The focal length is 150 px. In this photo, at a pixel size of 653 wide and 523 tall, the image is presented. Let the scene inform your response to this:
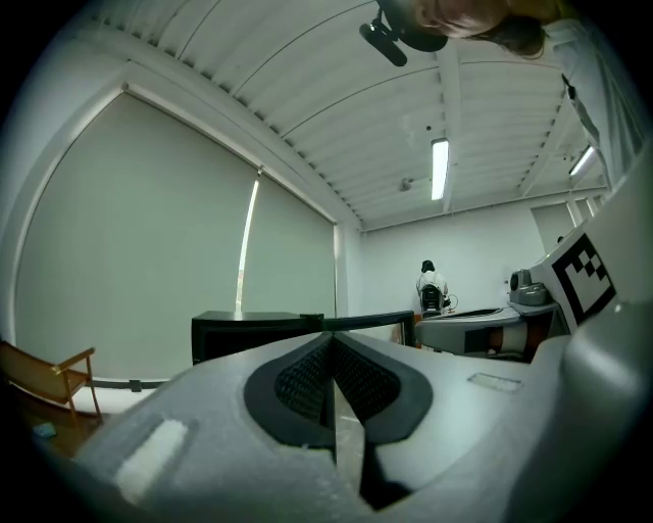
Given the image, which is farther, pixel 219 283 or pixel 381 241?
pixel 381 241

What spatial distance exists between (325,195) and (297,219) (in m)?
0.692

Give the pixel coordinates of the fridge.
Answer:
(255, 333)

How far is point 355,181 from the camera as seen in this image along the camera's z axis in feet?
7.829

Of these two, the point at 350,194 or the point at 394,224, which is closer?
the point at 350,194

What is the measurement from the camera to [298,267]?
2.014m

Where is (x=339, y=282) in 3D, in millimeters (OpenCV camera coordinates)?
(197, 429, 2813)

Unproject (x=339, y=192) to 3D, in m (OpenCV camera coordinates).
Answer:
(0.194, -1.216, 2.671)

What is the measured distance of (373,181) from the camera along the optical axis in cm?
236.7

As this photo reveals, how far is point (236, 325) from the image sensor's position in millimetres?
362

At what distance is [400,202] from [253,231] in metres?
2.799

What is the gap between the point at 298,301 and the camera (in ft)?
6.270

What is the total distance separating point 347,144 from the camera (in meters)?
1.702

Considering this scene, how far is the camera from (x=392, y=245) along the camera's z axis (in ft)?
11.289

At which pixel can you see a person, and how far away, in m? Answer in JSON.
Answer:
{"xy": [429, 288], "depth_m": 2.130}

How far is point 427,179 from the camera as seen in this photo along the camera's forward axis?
217.7 cm

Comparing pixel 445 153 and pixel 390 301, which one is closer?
pixel 445 153

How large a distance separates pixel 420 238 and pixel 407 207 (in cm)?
74.7

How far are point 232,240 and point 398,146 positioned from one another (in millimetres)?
2275
